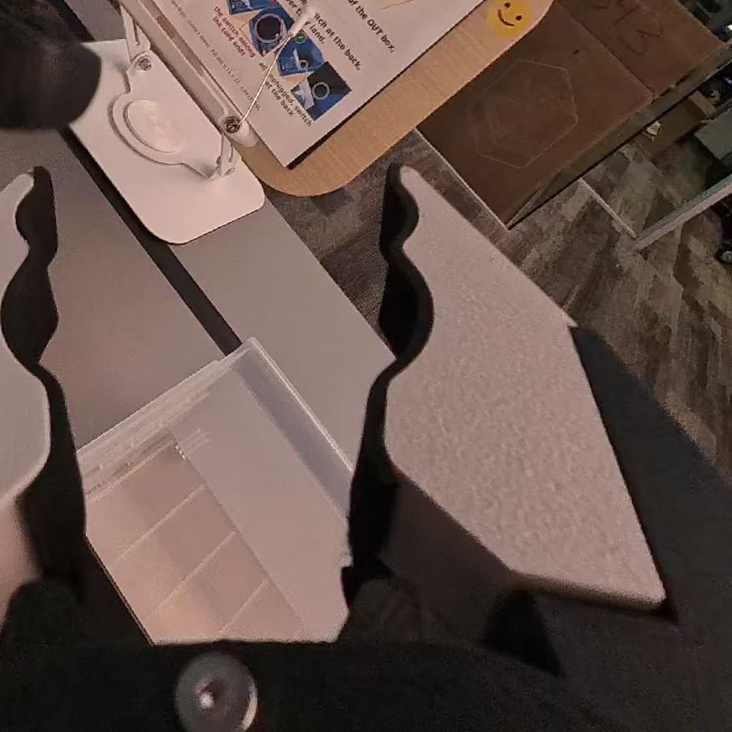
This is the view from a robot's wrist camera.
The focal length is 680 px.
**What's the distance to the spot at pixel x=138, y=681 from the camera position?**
Approximately 55 millimeters.

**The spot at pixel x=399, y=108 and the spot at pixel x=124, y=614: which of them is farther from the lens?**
The spot at pixel x=399, y=108.

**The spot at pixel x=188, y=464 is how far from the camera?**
Approximately 456 millimeters.

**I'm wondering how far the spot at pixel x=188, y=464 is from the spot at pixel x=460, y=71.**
Approximately 309 millimeters.

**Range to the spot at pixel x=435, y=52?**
Approximately 415 millimeters.

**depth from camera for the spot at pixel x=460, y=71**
Approximately 417 millimeters.

